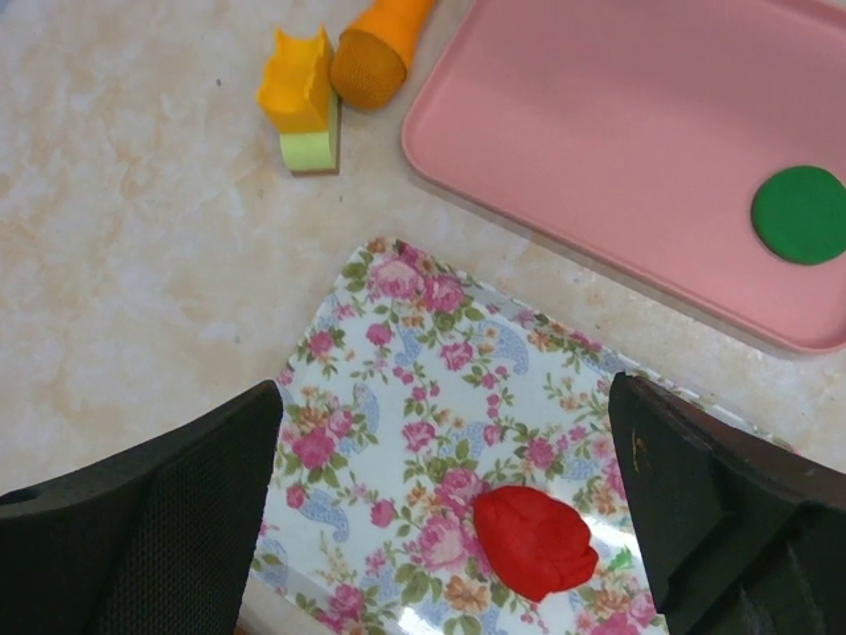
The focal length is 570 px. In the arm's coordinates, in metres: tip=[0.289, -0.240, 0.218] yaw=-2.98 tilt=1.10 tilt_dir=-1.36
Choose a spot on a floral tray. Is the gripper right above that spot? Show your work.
Floral tray: at (446, 389)
Spot straight below the gripper: (488, 424)
Gap right in the picture ≈ -0.025 m
Gap up in the picture ≈ 0.021 m
Picture right, in the arm's axes = (cos(yaw), sin(yaw)) = (cos(-2.98), sin(-2.98)) = (-0.987, -0.161)
Picture up, in the arm's axes = (-sin(yaw), cos(yaw)) = (0.161, -0.987)
Move = gap right · picture right + gap up · picture up = -0.025 · (-0.987, -0.161) + 0.021 · (0.161, -0.987) = (0.028, -0.017) m
Target = tip + move = (0.289, -0.240) + (0.028, -0.017) = (0.317, -0.257) m
Length of the move = √(0.028² + (-0.017)²) = 0.033 m
Lined up (within 0.02 m)? 0.033 ≥ 0.02, so no
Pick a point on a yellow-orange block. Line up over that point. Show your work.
Yellow-orange block: at (294, 93)
Spot straight below the gripper: (488, 424)
Gap right in the picture ≈ -0.109 m
Gap up in the picture ≈ 0.189 m
Picture right, in the arm's axes = (cos(yaw), sin(yaw)) = (cos(-2.98), sin(-2.98)) = (-0.987, -0.161)
Picture up, in the arm's axes = (-sin(yaw), cos(yaw)) = (0.161, -0.987)
Move = gap right · picture right + gap up · picture up = -0.109 · (-0.987, -0.161) + 0.189 · (0.161, -0.987) = (0.138, -0.169) m
Target = tip + move = (0.289, -0.240) + (0.138, -0.169) = (0.427, -0.409) m
Length of the move = √(0.138² + (-0.169)²) = 0.218 m
Lined up to begin with (within 0.02 m)? 0.218 ≥ 0.02, so no
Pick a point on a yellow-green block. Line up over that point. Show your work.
Yellow-green block: at (309, 148)
Spot straight below the gripper: (488, 424)
Gap right in the picture ≈ -0.111 m
Gap up in the picture ≈ 0.172 m
Picture right, in the arm's axes = (cos(yaw), sin(yaw)) = (cos(-2.98), sin(-2.98)) = (-0.987, -0.161)
Picture up, in the arm's axes = (-sin(yaw), cos(yaw)) = (0.161, -0.987)
Move = gap right · picture right + gap up · picture up = -0.111 · (-0.987, -0.161) + 0.172 · (0.161, -0.987) = (0.137, -0.152) m
Target = tip + move = (0.289, -0.240) + (0.137, -0.152) = (0.426, -0.392) m
Length of the move = √(0.137² + (-0.152)²) = 0.205 m
Lined up to begin with (within 0.02 m)? 0.205 ≥ 0.02, so no
